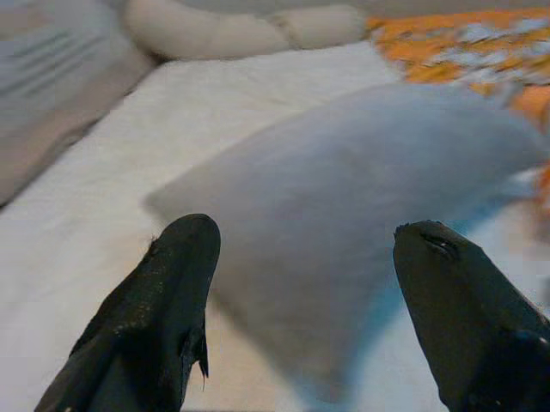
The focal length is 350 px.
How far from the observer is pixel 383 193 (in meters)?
0.260

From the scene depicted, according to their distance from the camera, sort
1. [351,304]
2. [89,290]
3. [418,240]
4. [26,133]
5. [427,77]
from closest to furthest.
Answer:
1. [418,240]
2. [351,304]
3. [89,290]
4. [26,133]
5. [427,77]

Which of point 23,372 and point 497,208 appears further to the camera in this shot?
point 497,208

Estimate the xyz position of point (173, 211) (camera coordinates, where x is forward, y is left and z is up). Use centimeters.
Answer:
(30.9, 9.3, -0.2)

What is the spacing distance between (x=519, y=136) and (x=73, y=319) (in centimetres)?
49.9

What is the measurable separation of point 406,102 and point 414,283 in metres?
0.291

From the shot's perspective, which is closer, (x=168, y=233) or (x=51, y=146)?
(x=168, y=233)

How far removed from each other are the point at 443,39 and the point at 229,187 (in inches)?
37.17

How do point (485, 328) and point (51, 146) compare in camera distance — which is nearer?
point (485, 328)

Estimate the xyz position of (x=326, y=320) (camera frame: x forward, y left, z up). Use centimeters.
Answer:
(22.2, -3.1, -7.1)

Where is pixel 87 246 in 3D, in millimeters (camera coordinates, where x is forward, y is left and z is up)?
(421, 231, -45)

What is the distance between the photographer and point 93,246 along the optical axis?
42.0cm

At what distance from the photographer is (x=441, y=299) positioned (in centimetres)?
7.6

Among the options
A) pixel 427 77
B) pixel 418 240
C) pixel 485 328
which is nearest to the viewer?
pixel 485 328

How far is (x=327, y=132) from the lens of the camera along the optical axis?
0.992ft

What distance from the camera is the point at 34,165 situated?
22.78 inches

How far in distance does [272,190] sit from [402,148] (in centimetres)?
11.5

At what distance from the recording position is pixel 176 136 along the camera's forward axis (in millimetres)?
654

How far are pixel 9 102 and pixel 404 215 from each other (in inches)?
26.29

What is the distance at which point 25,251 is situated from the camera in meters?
0.426

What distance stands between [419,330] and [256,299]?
163mm

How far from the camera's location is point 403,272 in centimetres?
9.7

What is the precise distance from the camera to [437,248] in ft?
0.261
